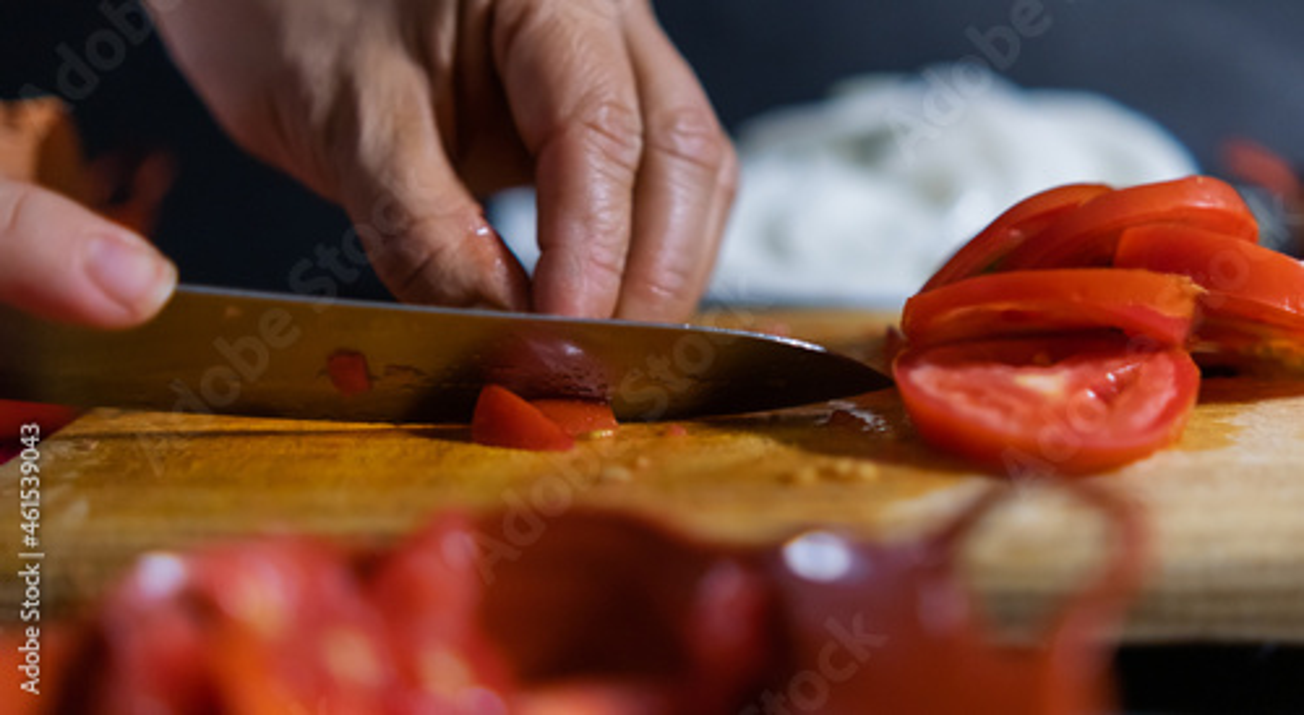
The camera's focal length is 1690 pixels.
[request] The tomato slice at pixel (1049, 400) — how long is it? Tell me briefly.
[reply] I'd say 2.4 in.
[request] How far away from the viewer does the tomato slice at pixel (1049, 400) sit? Tell me briefly.
[reply] 14.1 in or so.
